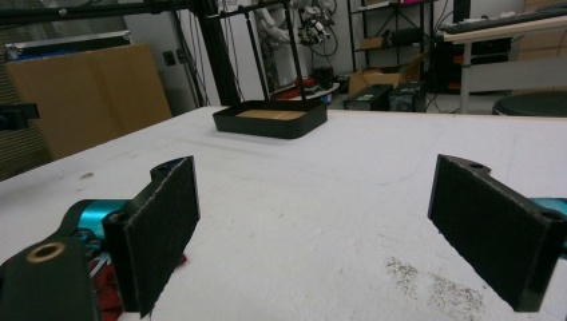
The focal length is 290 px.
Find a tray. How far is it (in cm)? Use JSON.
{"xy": [290, 123], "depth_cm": 41.4}
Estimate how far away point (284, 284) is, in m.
0.184
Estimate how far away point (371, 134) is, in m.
0.386
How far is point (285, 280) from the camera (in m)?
0.187
